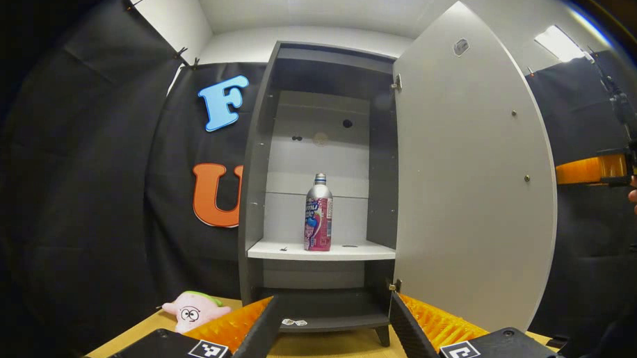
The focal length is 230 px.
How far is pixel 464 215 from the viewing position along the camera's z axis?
0.287 metres

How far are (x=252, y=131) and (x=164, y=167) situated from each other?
691mm

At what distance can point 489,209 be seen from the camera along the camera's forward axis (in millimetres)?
240

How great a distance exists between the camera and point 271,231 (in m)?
0.704

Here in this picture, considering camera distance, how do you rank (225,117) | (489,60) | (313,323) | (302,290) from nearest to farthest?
1. (489,60)
2. (313,323)
3. (302,290)
4. (225,117)

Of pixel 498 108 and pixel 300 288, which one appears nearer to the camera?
pixel 498 108

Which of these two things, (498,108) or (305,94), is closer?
(498,108)

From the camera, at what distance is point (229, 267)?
0.804 metres

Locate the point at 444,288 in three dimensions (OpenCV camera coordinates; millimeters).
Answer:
(212, 209, 289)

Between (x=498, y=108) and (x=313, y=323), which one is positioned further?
(x=313, y=323)

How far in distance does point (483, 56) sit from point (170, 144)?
115.7 cm

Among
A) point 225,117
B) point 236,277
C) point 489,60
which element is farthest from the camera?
point 225,117

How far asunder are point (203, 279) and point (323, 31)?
1998mm

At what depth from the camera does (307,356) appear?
400 mm

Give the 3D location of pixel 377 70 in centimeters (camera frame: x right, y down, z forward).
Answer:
(16.1, -36.7, 56.8)

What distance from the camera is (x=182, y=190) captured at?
2.769 feet

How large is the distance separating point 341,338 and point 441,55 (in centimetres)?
86.7

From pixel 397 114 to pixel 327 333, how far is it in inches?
29.87

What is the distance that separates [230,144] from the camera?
0.952 m

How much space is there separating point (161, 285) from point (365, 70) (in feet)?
4.173

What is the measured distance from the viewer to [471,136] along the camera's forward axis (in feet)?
0.945

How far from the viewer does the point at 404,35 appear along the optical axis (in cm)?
150.7

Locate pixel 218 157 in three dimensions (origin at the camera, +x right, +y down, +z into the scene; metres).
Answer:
(-0.449, -0.116, 0.921)
